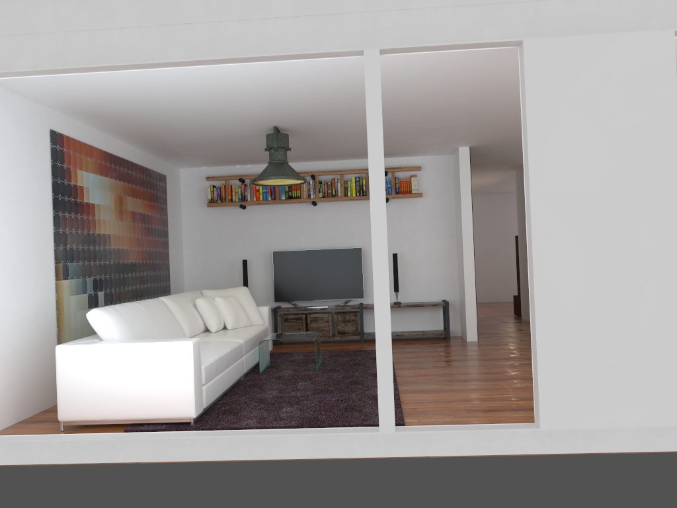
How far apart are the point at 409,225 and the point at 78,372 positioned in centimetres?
509

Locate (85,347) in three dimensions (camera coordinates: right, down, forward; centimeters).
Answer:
(-175, 65, 405)

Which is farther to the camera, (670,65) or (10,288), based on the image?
(10,288)

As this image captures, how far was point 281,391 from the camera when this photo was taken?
4976 mm

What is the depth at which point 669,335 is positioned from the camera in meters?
3.10

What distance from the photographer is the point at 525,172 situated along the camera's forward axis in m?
3.21

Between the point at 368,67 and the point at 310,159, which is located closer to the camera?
the point at 368,67

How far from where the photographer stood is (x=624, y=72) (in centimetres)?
313

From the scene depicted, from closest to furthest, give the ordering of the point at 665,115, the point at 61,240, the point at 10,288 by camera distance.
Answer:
the point at 665,115, the point at 10,288, the point at 61,240

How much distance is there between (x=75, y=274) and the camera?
529 centimetres

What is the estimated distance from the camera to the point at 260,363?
19.1ft

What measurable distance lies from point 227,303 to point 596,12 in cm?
449

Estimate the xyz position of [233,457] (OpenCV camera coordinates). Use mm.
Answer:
(-599, 1156, 3333)

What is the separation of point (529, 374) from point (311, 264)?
11.6 ft

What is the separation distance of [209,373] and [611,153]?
3071 millimetres

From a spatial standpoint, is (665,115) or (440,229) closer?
(665,115)

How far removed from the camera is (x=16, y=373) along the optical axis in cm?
438

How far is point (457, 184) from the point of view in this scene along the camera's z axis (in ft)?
25.5

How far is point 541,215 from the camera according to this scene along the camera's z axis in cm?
315

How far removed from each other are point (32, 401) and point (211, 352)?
1416 mm

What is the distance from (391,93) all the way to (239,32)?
1.92 m

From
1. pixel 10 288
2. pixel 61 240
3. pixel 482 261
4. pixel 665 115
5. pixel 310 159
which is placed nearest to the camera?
pixel 665 115

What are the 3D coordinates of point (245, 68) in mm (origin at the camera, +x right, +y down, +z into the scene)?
(-663, -1324, 4187)
